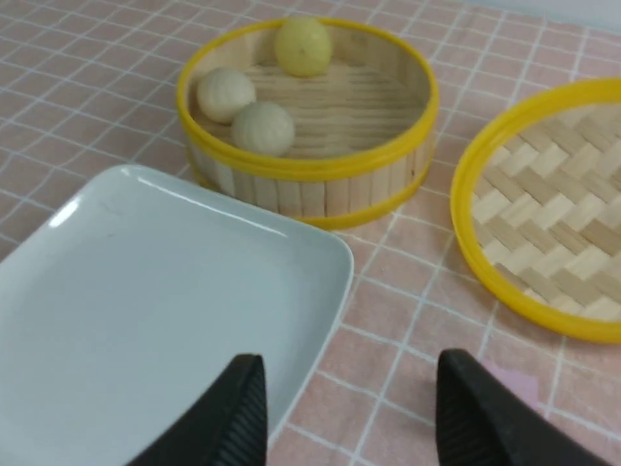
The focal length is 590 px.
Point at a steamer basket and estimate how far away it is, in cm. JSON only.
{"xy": [349, 173], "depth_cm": 43.6}
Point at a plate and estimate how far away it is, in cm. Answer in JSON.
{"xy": [165, 279], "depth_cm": 43.6}
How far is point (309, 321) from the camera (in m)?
0.404
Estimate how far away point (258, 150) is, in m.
0.469
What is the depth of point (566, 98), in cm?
49.0
